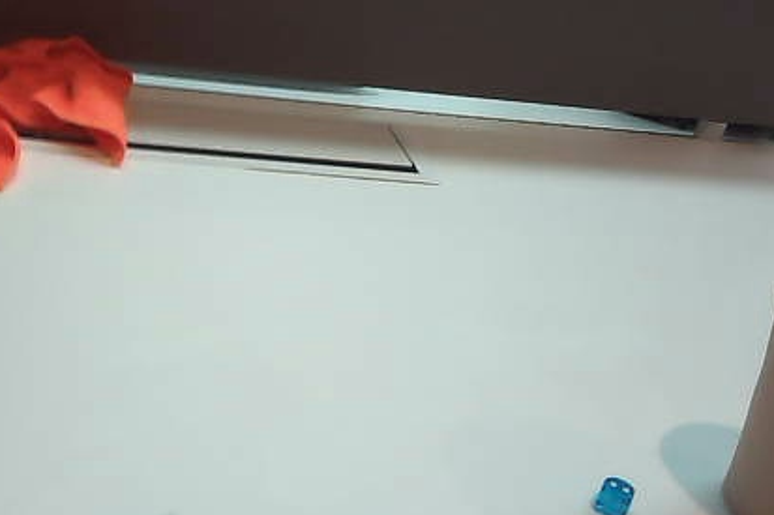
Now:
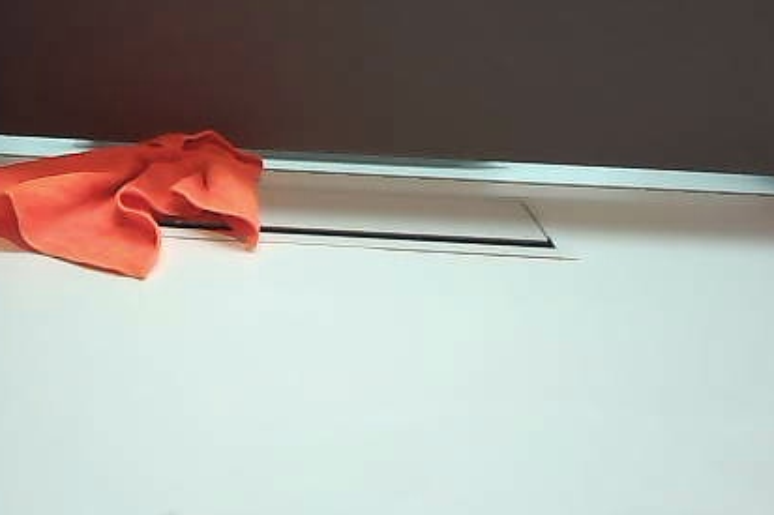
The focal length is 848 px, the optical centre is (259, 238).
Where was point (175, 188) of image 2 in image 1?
[36, 97]
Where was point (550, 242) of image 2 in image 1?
[414, 167]
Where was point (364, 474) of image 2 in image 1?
[225, 387]
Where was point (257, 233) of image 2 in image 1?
[124, 148]
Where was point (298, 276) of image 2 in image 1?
[166, 192]
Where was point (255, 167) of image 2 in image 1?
[123, 80]
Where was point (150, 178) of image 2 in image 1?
[9, 86]
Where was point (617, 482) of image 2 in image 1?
[465, 392]
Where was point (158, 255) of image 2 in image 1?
[17, 167]
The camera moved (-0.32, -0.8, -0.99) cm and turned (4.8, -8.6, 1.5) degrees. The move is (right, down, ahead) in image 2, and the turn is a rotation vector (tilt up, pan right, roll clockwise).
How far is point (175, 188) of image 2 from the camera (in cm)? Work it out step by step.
In image 1: (36, 97)
Lens distortion: small
With the camera's turn undone = (36, 97) rotated by (-4.8, 8.6, -1.5) degrees = (167, 176)
Shift in y = 176 - 188 = -12 px
Pixels from centre = 176 - 238 = -62 px
Depth = (focal length × move down - pixels from centre × move ahead) / shift = (848 × (-0.8) - (-62) × (-0.99)) / (-12) = (-678.4 - 61.38) / (-12) = -739.78 / (-12) = 61.6 cm
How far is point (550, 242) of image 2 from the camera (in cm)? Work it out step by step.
In image 1: (414, 167)
Lens distortion: small
With the camera's turn undone = (414, 167) rotated by (-4.8, 8.6, -1.5) degrees = (548, 231)
Shift in y = 231 - 242 = -11 px
Pixels from centre = 231 - 238 = -7 px
Depth = (focal length × move down - pixels from centre × move ahead) / shift = (848 × (-0.8) - (-7) × (-0.99)) / (-11) = (-678.4 - 6.93) / (-11) = -685.33 / (-11) = 62.3 cm
